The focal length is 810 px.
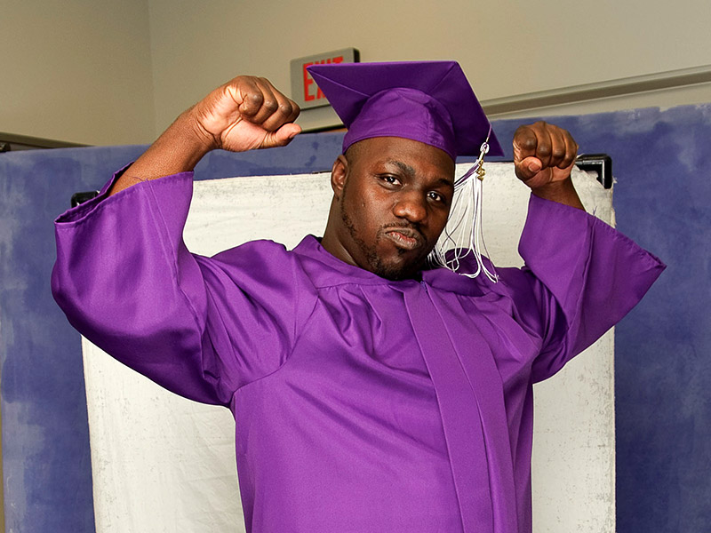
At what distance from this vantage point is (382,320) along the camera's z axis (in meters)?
1.15

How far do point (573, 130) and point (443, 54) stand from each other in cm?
101

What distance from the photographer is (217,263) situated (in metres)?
1.10

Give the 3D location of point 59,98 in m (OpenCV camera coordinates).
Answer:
(-1.19, -0.68, 3.27)

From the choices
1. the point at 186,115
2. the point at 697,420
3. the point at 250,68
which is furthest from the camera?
the point at 250,68

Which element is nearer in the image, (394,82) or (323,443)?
(323,443)

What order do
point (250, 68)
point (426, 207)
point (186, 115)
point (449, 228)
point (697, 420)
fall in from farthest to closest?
point (250, 68) > point (697, 420) > point (449, 228) > point (426, 207) > point (186, 115)

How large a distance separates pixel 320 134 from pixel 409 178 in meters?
1.04

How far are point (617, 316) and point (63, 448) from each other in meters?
1.50

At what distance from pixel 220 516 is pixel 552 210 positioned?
3.52 ft

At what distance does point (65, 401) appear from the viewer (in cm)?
219

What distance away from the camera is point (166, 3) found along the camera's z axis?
3.76 metres

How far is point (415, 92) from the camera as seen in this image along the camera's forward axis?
1.28 metres

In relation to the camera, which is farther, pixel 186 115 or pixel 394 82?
pixel 394 82

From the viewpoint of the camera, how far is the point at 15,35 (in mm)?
3057

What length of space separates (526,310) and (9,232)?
4.93ft

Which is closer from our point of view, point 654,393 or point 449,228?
point 449,228

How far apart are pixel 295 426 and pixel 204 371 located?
14 centimetres

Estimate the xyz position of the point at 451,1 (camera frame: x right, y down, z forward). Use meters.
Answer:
(0.36, -0.99, 3.03)

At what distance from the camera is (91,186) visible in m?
2.25

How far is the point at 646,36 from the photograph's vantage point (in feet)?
8.68

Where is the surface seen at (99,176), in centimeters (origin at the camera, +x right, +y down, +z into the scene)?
(-71, -25, 224)

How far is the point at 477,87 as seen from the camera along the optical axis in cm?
299
